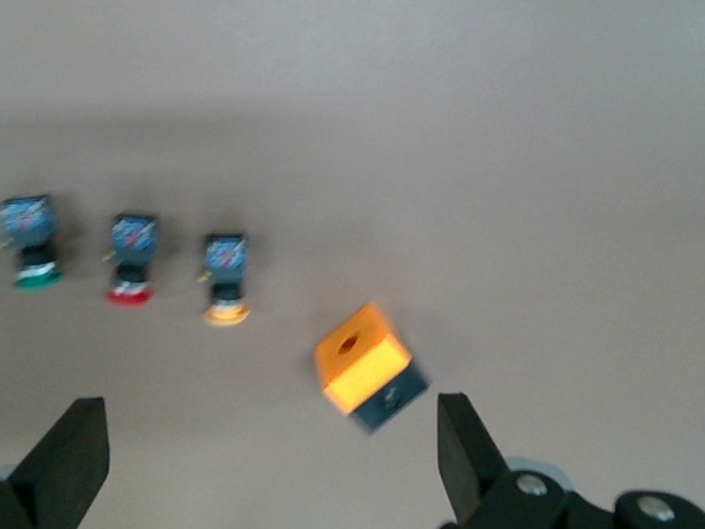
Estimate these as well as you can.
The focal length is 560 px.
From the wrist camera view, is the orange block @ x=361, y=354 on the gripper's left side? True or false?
false

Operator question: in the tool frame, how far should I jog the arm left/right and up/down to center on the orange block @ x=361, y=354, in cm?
right 5.9 cm, then down 11.0 cm

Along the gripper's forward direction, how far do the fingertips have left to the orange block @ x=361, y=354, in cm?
~31.2 cm

